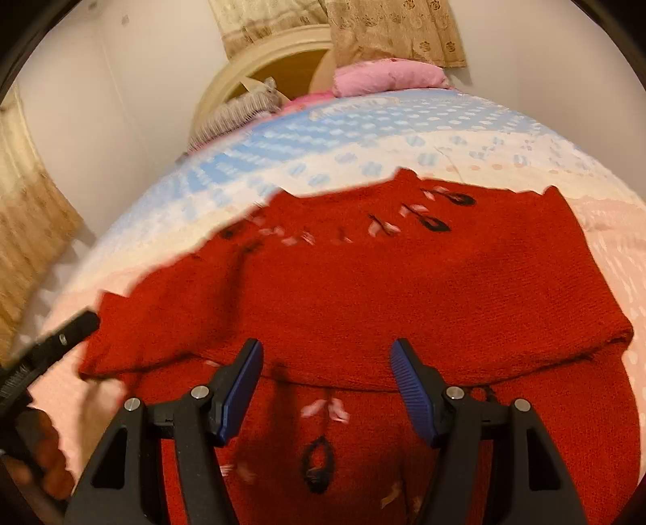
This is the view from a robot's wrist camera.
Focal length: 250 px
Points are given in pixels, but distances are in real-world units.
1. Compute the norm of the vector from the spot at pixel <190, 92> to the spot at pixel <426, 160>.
74.0 in
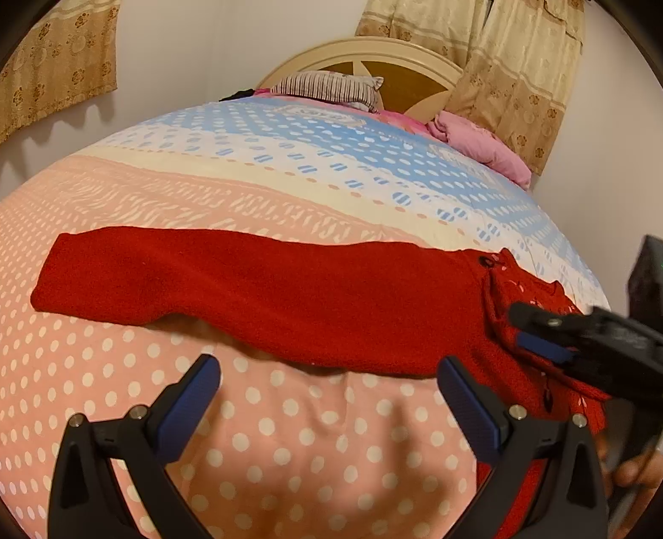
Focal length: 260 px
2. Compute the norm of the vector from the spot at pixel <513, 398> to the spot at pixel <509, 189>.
38.1 in
